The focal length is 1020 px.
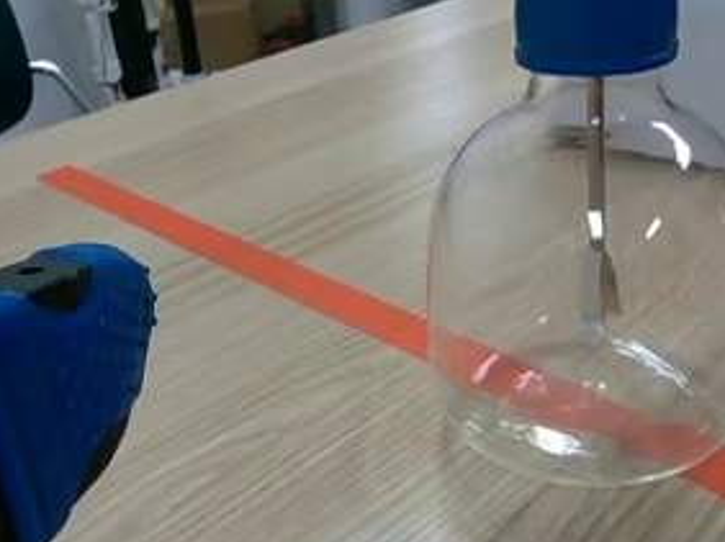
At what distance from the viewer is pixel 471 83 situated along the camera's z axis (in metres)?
0.618

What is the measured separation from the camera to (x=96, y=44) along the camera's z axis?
192.6 centimetres

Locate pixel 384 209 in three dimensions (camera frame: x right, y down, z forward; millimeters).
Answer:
(11, -28, 465)

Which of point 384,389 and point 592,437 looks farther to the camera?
point 384,389

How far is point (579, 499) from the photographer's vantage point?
0.915ft

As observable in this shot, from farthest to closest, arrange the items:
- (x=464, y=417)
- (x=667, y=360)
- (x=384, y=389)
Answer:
(x=384, y=389) > (x=464, y=417) > (x=667, y=360)

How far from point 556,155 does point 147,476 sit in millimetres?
159

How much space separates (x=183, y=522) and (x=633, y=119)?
0.165 meters

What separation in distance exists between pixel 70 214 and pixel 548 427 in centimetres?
30.5

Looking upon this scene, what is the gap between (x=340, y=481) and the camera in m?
0.297

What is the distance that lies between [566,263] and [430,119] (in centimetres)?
34.1

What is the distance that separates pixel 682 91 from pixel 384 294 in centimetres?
17.8

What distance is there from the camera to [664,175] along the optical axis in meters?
0.232

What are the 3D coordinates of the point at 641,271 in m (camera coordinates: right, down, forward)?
(0.065, 0.000, 0.232)

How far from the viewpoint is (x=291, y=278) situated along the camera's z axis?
41.3cm

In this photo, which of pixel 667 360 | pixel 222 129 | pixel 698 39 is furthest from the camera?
pixel 222 129

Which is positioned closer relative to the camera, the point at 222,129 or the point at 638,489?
the point at 638,489

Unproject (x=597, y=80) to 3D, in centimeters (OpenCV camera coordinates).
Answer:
(5.6, -4.5, 23.7)

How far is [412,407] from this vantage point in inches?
12.85

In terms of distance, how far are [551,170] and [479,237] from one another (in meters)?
0.025

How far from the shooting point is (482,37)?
704mm

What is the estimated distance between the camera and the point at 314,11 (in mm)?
2651

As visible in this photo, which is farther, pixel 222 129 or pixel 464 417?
pixel 222 129
